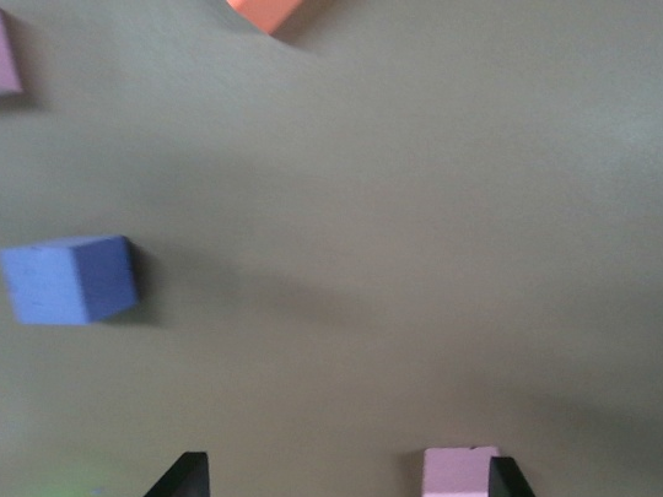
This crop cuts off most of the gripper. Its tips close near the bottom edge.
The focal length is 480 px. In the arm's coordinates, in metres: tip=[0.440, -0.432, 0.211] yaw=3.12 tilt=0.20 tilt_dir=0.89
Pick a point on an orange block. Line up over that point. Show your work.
Orange block: pixel (268, 21)
Going straight down, the gripper lands at: (401, 310)
Error right in the image ≈ -0.085 m
Error up in the image ≈ 0.206 m
Image right, in the arm's axes = (cos(yaw), sin(yaw)) = (cos(3.12), sin(3.12)) = (-1.000, 0.022)
Image up, in the arm's axes = (-sin(yaw), cos(yaw)) = (-0.022, -1.000)
Move = error right * image right + error up * image up = -0.085 * (-1.000, 0.022) + 0.206 * (-0.022, -1.000) = (0.080, -0.208) m
New position = tip + move = (0.440, -0.432) + (0.080, -0.208) = (0.520, -0.640) m
Length of the move = sqrt(0.080^2 + (-0.208)^2) = 0.223 m
Lined up before moving (within 0.02 m)? 0.223 >= 0.02, so no
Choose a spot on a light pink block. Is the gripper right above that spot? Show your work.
Light pink block: pixel (456, 471)
Going straight down, the gripper lands at: (401, 310)
Error right in the image ≈ 0.045 m
Error up in the image ≈ -0.123 m
Image right, in the arm's axes = (cos(yaw), sin(yaw)) = (cos(3.12), sin(3.12)) = (-1.000, 0.022)
Image up, in the arm's axes = (-sin(yaw), cos(yaw)) = (-0.022, -1.000)
Move = error right * image right + error up * image up = 0.045 * (-1.000, 0.022) + (-0.123) * (-0.022, -1.000) = (-0.042, 0.124) m
New position = tip + move = (0.440, -0.432) + (-0.042, 0.124) = (0.398, -0.308) m
Length of the move = sqrt((-0.042)^2 + 0.124^2) = 0.131 m
Lined up (within 0.02 m)? 0.131 >= 0.02, so no
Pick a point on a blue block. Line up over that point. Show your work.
Blue block: pixel (71, 281)
Going straight down, the gripper lands at: (401, 310)
Error right in the image ≈ -0.234 m
Error up in the image ≈ 0.034 m
Image right, in the arm's axes = (cos(yaw), sin(yaw)) = (cos(3.12), sin(3.12)) = (-1.000, 0.022)
Image up, in the arm's axes = (-sin(yaw), cos(yaw)) = (-0.022, -1.000)
Move = error right * image right + error up * image up = -0.234 * (-1.000, 0.022) + 0.034 * (-0.022, -1.000) = (0.233, -0.039) m
New position = tip + move = (0.440, -0.432) + (0.233, -0.039) = (0.673, -0.471) m
Length of the move = sqrt(0.233^2 + (-0.039)^2) = 0.236 m
Lined up before moving (within 0.02 m)? 0.236 >= 0.02, so no
